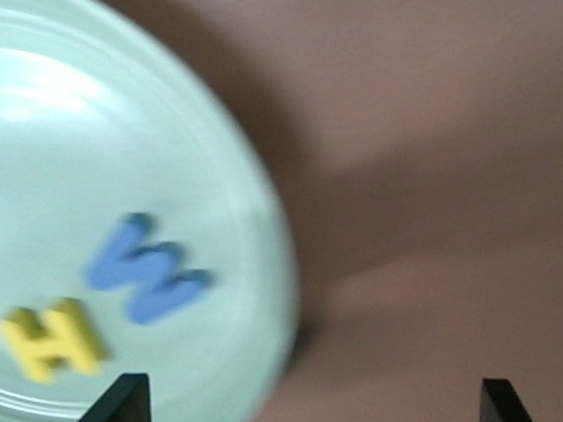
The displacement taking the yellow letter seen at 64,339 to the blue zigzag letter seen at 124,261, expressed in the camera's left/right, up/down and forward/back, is 29 mm to the right, 31 mm up and 15 mm back.
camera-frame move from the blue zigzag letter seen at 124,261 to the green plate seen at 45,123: 23 mm to the left, 47 mm up and 9 mm back
